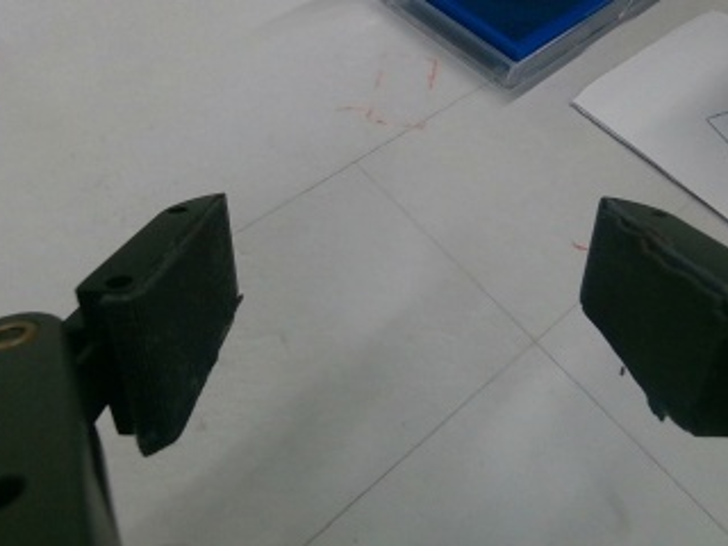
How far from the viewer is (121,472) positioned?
0.442 feet

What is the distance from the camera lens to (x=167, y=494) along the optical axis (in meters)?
0.13

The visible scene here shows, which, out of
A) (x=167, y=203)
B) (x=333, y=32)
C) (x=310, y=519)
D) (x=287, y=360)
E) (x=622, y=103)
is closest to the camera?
(x=310, y=519)

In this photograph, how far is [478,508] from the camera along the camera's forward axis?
0.13 m

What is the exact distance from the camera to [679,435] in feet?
0.46

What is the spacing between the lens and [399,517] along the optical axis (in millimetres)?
130

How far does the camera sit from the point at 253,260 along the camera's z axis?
0.547ft

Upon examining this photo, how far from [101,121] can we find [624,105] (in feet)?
0.69

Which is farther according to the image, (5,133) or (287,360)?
(5,133)

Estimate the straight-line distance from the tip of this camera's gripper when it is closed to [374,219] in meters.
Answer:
0.07

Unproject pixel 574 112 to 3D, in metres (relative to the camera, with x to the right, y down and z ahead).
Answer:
(0.087, -0.066, 0.201)

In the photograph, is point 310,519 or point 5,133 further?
point 5,133

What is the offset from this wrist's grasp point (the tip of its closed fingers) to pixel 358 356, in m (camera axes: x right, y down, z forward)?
(-0.009, 0.030, 0.044)

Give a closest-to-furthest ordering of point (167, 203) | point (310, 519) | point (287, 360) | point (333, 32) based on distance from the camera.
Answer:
point (310, 519) < point (287, 360) < point (167, 203) < point (333, 32)

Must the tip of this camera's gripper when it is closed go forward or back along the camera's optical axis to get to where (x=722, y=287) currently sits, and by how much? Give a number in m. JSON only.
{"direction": "back", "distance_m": 0.036}

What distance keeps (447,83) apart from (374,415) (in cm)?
14.2

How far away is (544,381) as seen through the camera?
14.8cm

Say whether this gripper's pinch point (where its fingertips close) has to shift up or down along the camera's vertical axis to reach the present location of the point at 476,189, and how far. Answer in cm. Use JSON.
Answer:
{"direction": "up", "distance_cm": 2.6}

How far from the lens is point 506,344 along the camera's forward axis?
6.02 inches

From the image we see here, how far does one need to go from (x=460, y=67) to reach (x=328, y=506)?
0.591ft

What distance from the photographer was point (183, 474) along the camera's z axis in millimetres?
135

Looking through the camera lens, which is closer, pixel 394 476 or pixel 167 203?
pixel 394 476

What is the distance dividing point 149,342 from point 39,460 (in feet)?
0.08

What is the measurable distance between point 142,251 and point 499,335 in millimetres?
110

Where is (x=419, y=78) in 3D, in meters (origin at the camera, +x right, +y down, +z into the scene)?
(0.024, -0.083, 0.209)

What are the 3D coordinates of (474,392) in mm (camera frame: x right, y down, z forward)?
(33, 36, 146)

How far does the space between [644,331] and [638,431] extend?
0.07 meters
